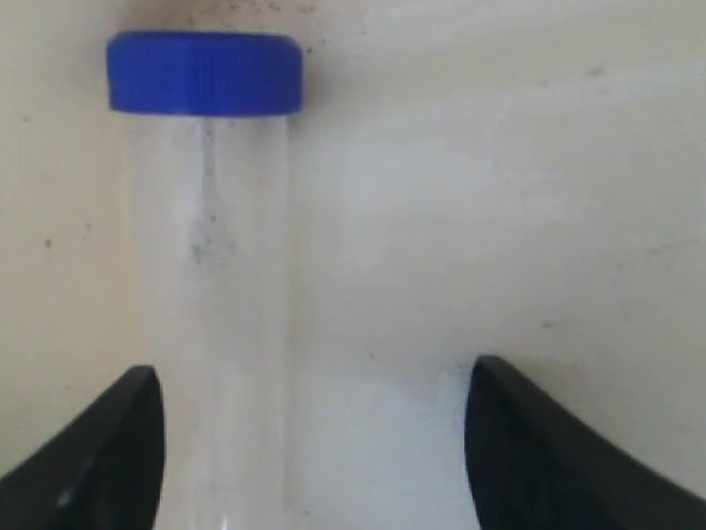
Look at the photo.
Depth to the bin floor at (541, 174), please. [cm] Around 11.4 centimeters.
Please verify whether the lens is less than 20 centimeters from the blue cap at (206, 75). Yes.
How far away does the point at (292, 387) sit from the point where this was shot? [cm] About 14.0 centimeters.
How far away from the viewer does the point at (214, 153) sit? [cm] I'd say 12.6 centimeters.
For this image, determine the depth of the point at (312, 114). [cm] It's about 12.5 centimeters away.
